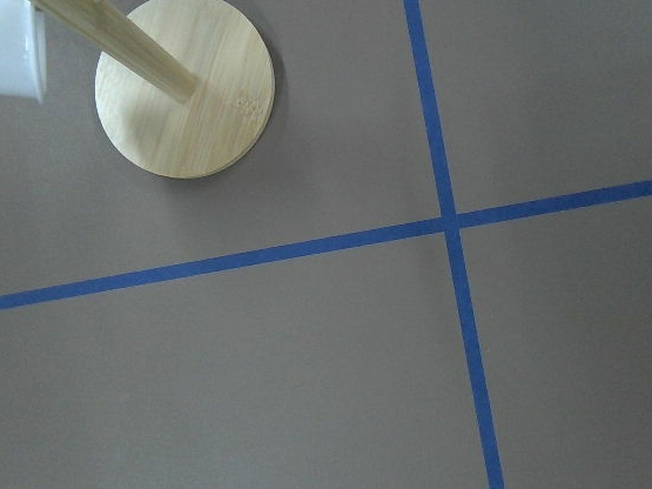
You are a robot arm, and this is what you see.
Give me the range from the camera to the spot at (290, 11).
A. 9 cm
B. 19 cm
C. 77 cm
D. 38 cm
D

Could you tell me how far apart the spot at (122, 362) and the spot at (639, 269) really are?
A. 36 cm
B. 18 cm
A

how far away is the spot at (329, 346) from the camera in this shot
A. 38 cm
B. 70 cm
A

distance from camera to the spot at (418, 58)?
A. 302 cm
B. 37 cm
C. 150 cm
D. 75 cm
B

Work out how far the spot at (532, 113) is from the camera's viewpoint.
A. 18 cm
B. 4 cm
C. 9 cm
D. 36 cm
D

Distance of the spot at (639, 269) from the lens?
A. 35 cm
B. 10 cm
C. 19 cm
A

Give the 3D distance separating the spot at (290, 11) and the spot at (532, 113).
A. 10 cm
B. 32 cm
C. 18 cm
D. 6 cm
C

